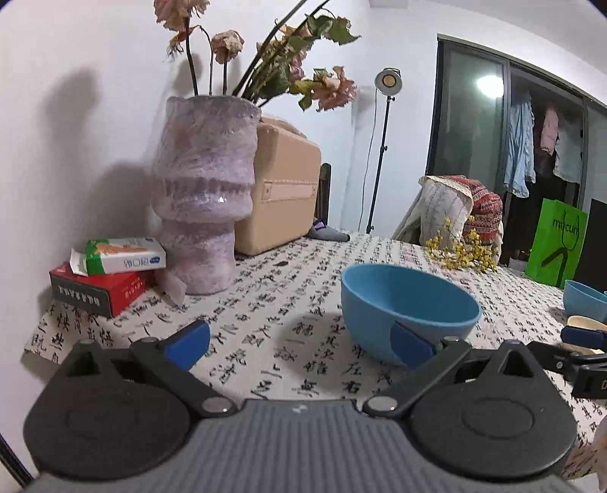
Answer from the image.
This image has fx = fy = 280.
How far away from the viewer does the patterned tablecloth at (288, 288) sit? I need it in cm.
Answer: The camera is 40.8cm from the patterned tablecloth at (288, 288).
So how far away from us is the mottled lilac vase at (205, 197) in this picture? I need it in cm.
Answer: I'd estimate 29.9cm.
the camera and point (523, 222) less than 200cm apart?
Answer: no
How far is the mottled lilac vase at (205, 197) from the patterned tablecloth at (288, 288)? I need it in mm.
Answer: Straight line: 180mm.
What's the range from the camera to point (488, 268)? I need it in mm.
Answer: 735mm from the camera.
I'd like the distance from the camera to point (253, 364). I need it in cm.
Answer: It's 23.7cm away.
